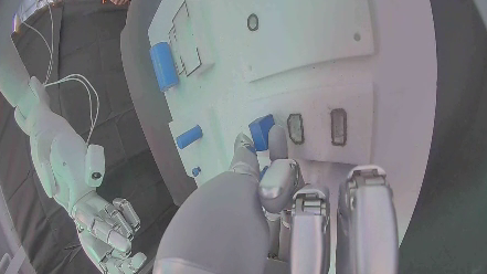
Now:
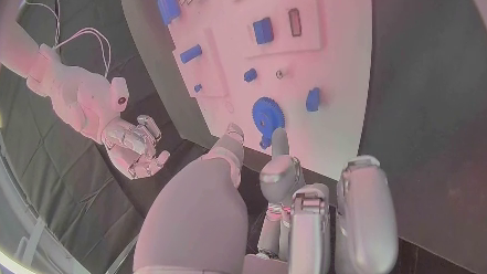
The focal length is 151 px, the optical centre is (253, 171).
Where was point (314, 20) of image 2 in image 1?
[365, 128]
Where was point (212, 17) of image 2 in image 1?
[218, 95]
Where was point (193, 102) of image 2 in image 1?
[191, 181]
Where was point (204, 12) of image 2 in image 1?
[208, 88]
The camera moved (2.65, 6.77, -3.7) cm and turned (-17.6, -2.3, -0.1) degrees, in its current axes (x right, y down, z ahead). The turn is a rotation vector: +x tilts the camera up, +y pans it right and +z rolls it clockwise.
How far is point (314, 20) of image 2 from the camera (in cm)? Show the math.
In image 1: (365, 128)
Lens distortion: too large to triangulate
Depth ≈ 11.3 cm
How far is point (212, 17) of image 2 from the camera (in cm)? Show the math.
In image 1: (218, 95)
Lens distortion: too large to triangulate
Depth ≈ 18.6 cm
